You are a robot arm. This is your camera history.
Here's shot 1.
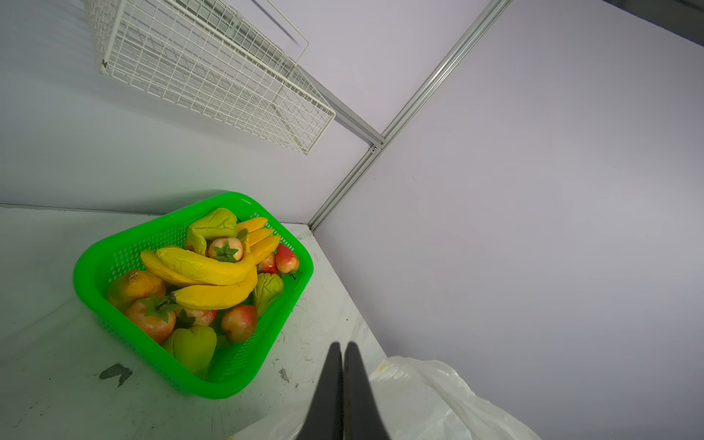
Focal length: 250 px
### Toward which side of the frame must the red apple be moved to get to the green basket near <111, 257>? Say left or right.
left

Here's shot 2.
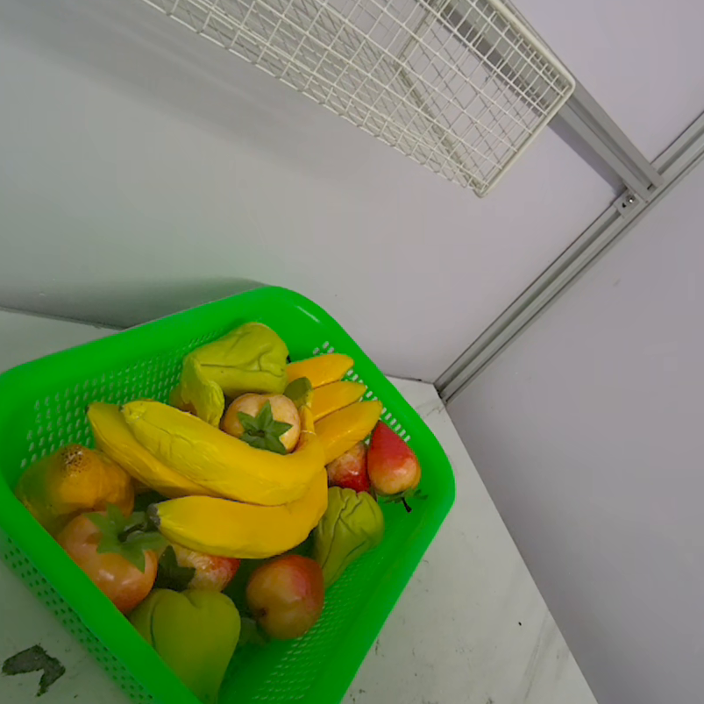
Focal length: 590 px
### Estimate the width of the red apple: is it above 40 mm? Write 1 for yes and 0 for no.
1

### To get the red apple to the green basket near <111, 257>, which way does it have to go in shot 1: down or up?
up

